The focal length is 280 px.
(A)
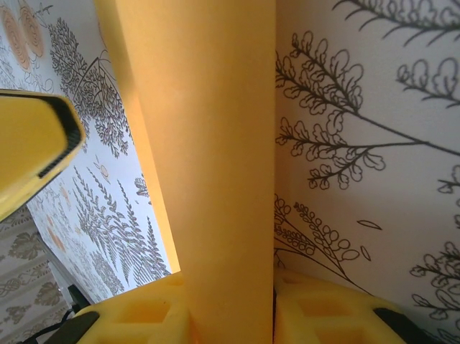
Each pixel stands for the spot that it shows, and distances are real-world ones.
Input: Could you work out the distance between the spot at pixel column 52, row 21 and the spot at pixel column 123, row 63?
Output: 2.7 inches.
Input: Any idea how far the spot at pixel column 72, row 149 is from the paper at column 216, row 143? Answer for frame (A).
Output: 2.6 inches.
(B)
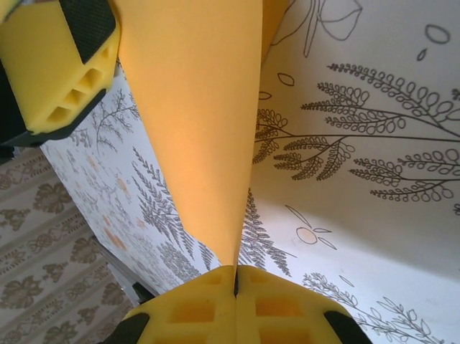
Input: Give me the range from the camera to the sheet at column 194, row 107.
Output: 3.7 inches.
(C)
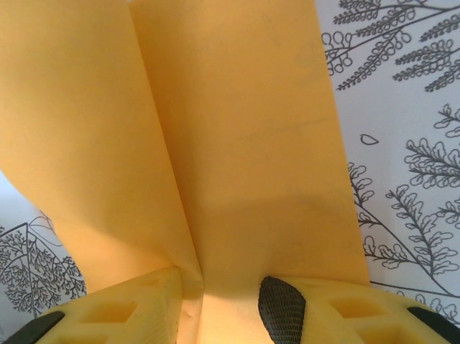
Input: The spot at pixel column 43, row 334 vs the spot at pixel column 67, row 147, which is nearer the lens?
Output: The spot at pixel column 43, row 334.
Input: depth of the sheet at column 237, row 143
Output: 3.0 inches.
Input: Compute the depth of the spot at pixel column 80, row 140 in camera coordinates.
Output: 3.3 inches.
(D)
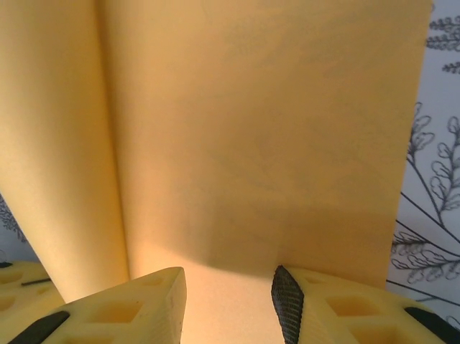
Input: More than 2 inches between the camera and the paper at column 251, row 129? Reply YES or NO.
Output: YES.
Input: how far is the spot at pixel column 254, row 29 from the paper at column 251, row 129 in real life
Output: 1.1 inches.
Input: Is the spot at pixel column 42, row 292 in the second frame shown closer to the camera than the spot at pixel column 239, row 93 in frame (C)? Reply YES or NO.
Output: NO.
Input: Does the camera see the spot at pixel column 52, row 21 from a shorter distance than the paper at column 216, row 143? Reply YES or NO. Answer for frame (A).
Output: NO.
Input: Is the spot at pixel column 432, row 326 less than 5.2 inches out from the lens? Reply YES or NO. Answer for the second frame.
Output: YES.
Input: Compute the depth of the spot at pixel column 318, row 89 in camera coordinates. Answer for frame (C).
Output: 2.7 inches.
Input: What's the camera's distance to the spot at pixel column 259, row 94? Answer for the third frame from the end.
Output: 3.4 inches.
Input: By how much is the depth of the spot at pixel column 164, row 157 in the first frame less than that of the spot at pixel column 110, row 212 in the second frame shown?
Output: 11.0 inches.
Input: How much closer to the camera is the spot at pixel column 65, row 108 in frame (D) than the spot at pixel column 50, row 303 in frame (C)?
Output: 1.1 inches.
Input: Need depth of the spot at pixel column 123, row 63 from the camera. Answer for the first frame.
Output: 4.0 inches.
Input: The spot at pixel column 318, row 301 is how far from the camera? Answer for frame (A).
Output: 2.8 inches.
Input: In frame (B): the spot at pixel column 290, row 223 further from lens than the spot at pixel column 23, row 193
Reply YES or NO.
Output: NO.
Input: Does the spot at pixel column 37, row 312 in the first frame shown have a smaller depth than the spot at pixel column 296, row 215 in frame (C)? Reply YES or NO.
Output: NO.
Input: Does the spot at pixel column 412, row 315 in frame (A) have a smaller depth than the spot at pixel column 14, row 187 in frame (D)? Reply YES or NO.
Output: YES.
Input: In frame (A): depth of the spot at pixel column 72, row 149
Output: 3.6 inches.
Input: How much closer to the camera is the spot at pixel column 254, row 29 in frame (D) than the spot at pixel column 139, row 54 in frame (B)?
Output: 1.2 inches.
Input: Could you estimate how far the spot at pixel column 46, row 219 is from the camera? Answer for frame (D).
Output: 3.8 inches.
